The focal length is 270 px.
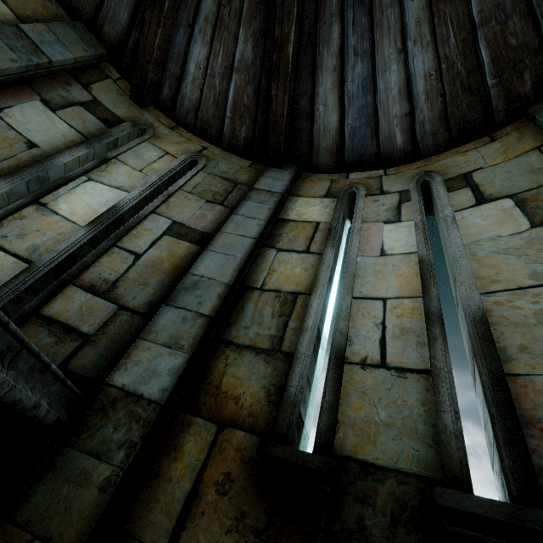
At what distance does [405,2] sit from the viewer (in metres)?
2.96

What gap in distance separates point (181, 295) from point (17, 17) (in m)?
4.40

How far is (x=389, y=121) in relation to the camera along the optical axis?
374cm

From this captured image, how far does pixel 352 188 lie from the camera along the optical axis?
156 inches

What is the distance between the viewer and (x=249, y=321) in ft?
7.91

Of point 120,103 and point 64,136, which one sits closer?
point 64,136

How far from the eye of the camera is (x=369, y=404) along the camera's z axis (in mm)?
1717

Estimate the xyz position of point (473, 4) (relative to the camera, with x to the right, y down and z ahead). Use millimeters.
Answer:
(2103, -2785, 2834)

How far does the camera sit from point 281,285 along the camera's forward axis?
106 inches

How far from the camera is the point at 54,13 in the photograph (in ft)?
12.8

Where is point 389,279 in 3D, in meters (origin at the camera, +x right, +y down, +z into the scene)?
(1.07, 0.07, 2.45)

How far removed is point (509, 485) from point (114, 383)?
2272mm

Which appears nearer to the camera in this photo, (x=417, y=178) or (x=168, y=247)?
(x=168, y=247)

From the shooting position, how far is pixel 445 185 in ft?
10.3

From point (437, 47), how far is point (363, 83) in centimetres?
83

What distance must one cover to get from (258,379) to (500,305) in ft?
5.80

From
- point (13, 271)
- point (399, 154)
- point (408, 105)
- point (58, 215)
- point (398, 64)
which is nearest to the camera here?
point (13, 271)

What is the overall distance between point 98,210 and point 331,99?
334 centimetres

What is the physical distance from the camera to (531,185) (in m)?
2.51

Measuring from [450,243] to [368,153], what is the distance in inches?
87.5

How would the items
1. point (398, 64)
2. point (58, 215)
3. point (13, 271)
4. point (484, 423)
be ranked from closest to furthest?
1. point (484, 423)
2. point (13, 271)
3. point (58, 215)
4. point (398, 64)

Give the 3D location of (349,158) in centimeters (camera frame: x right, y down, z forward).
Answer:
(122, -176, 421)
